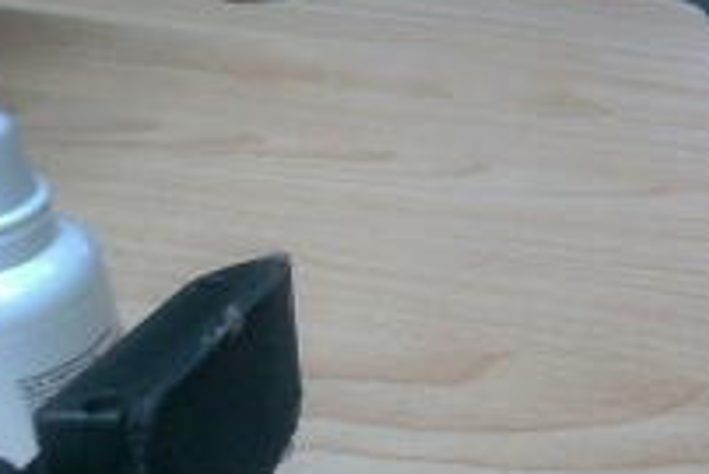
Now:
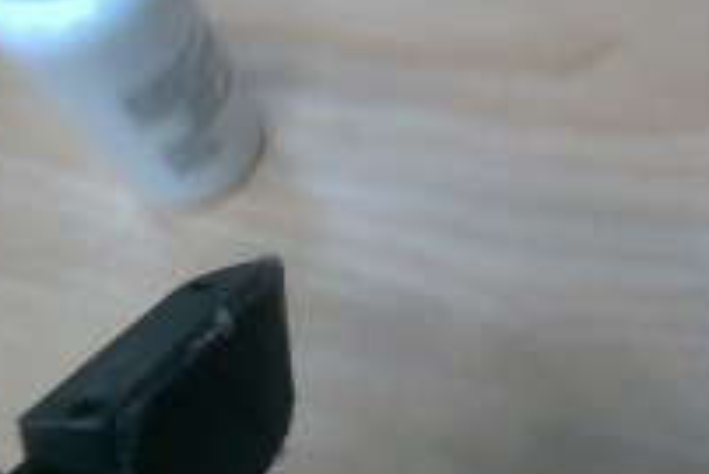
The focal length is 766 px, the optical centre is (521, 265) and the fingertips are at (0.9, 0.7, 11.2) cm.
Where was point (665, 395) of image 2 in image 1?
out of view
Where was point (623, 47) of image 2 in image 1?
[504, 363]
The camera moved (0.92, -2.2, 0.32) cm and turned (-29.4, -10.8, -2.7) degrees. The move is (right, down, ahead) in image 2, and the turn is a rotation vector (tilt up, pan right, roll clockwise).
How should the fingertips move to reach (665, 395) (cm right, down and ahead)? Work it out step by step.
Same point in image 1: out of view, so can't triangulate
Depth by eye ≈ 13.8 cm
Right of the camera = (x - centre x) × depth / focal length = (665 - 521) × 13.8 / 766 = 2.6 cm
Down from the camera = (y - centre y) × depth / focal length = (395 - 265) × 13.8 / 766 = 2.3 cm
Offset = (right, down, depth) - fingertips = (2.6, 2.3, 13.8) - (0.9, 0.7, 11.2) = (1.7, 1.6, 2.6) cm
Between the fingers? no
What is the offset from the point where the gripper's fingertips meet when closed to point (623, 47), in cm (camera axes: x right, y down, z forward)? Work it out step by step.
Same point in image 1: (504, 363)
Lens distortion: small
With the camera's turn undone = (504, 363) rotated by (29.4, 10.8, 2.7) degrees = (662, -46)
Parallax in y = -46 - 47 = -93 px
Pixels from centre = -46 - 265 = -311 px
Depth = (focal length × move down - pixels from centre × move ahead) / parallax = (766 × (-2.2) - (-311) × 0.32) / (-93) = (-1685.2 - (-99.52)) / (-93) = -1585.68 / (-93) = 17.1 cm
Right of the camera = (x - centre x) × depth / focal length = (623 - 521) × 17.1 / 766 = 2.3 cm
Down from the camera = (y - centre y) × depth / focal length = (47 - 265) × 17.1 / 766 = -4.9 cm
Offset = (right, down, depth) - fingertips = (2.3, -4.9, 17.1) - (0.9, 0.7, 11.2) = (1.4, -5.6, 5.9) cm
Between the fingers? no
